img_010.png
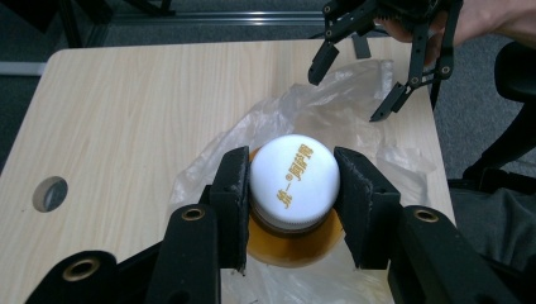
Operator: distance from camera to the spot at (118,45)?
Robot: 1.31 m
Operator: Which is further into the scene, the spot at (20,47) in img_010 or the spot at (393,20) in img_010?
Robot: the spot at (20,47) in img_010
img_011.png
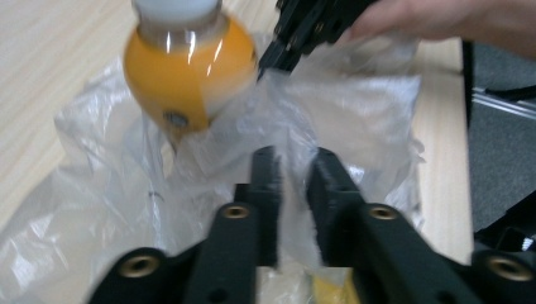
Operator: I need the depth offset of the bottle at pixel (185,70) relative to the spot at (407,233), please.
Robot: 0.04 m
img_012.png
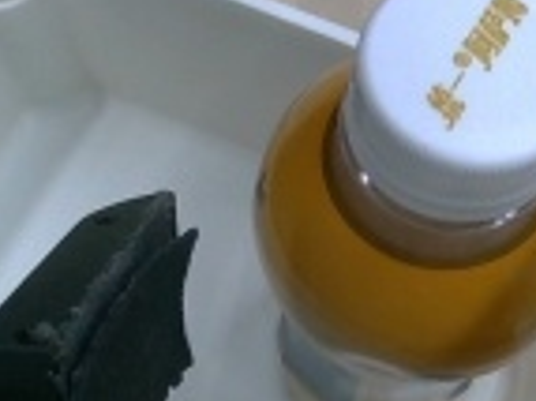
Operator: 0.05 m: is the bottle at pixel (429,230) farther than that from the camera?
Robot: yes
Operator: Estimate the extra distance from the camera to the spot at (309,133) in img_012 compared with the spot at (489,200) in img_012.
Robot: 0.03 m
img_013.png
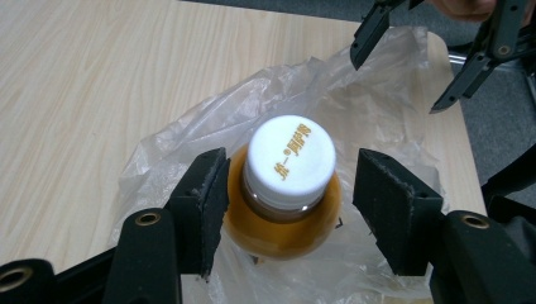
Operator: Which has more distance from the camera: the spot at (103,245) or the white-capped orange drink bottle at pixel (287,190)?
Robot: the spot at (103,245)
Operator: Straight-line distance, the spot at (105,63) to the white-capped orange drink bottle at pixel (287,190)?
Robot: 0.32 m
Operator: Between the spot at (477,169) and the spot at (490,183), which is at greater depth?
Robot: the spot at (477,169)
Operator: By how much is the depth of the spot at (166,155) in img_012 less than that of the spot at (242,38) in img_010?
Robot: 0.98 m
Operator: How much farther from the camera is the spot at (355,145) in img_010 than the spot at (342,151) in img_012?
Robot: 0.24 m
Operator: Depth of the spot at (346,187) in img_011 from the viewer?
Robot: 0.08 m
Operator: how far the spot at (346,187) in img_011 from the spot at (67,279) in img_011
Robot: 0.20 m
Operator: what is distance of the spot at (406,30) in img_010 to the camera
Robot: 0.26 m
